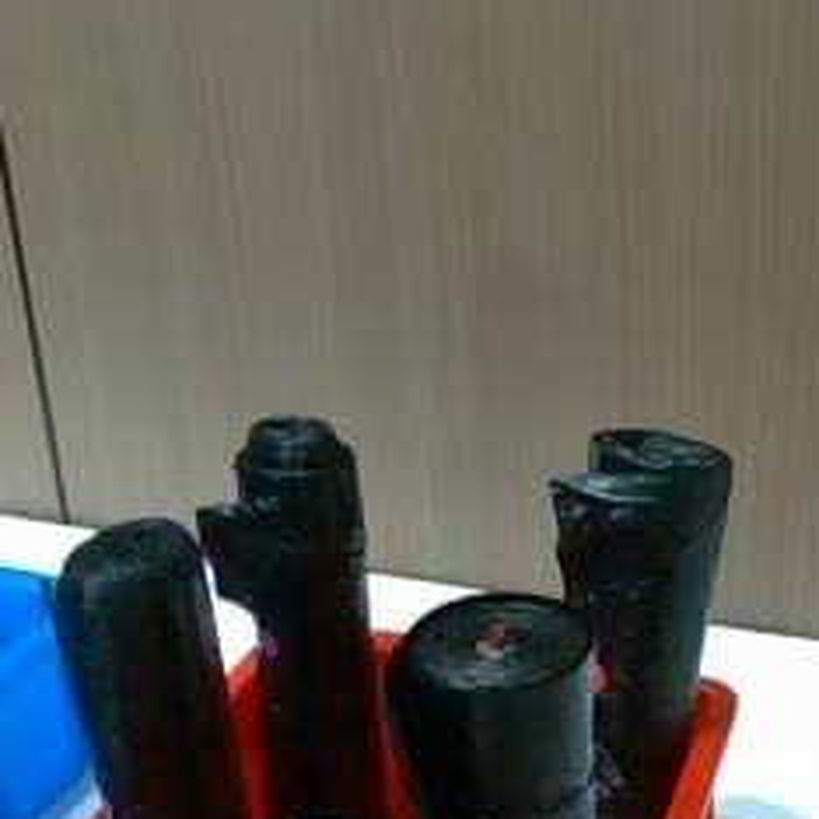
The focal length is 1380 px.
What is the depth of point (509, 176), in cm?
61.7
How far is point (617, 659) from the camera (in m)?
0.437
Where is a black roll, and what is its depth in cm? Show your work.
Pixel: (131, 603)
Edge pixels: (96, 766), (231, 745)
Apparent size = sqrt((231 - 96)^2 + (766 - 745)^2) = 137 px
Physical size: about 3.6 cm
Distance = focal length * physical size / apparent size = 1380 * 3.6 / 137 = 36.3 cm
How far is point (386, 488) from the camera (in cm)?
69.6
